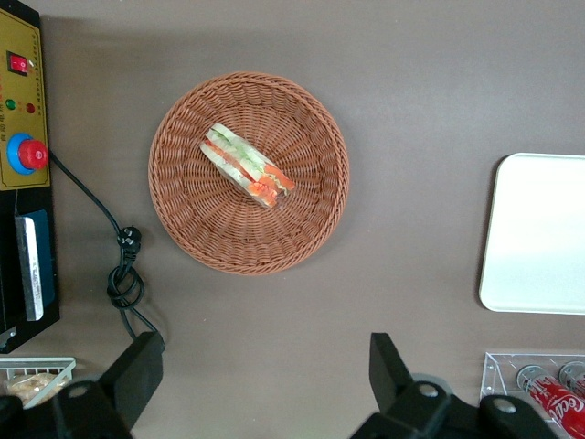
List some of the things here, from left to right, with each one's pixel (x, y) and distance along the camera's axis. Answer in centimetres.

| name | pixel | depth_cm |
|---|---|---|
| white plastic basket | [59, 361] | 62.3 |
| round wicker basket | [218, 226] | 57.0 |
| wrapped sandwich | [233, 155] | 46.8 |
| clear plastic bin | [500, 370] | 62.7 |
| white rectangular tray | [535, 259] | 58.9 |
| red soda can | [568, 410] | 53.1 |

